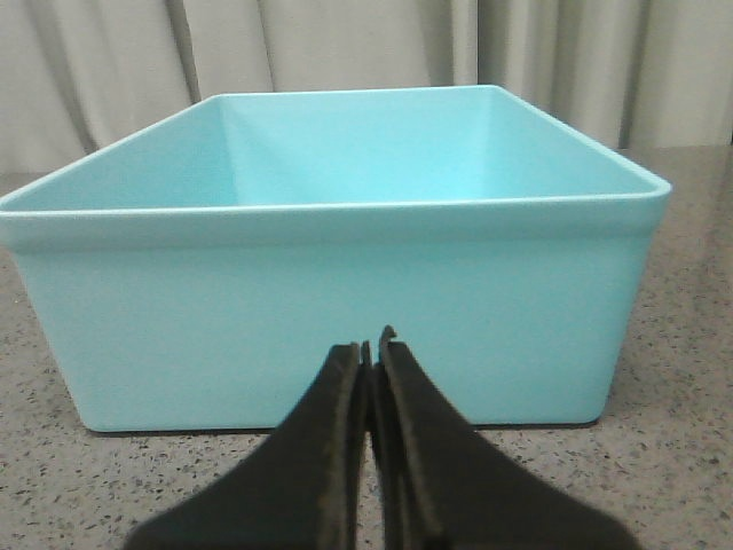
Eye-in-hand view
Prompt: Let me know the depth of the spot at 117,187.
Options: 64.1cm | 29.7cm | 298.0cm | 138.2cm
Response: 29.7cm

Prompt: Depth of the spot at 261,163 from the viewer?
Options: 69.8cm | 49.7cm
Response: 49.7cm

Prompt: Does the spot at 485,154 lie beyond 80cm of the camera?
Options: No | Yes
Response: No

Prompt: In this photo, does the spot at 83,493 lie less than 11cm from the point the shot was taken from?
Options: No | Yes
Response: No

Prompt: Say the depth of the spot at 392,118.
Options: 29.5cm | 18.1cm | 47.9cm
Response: 47.9cm

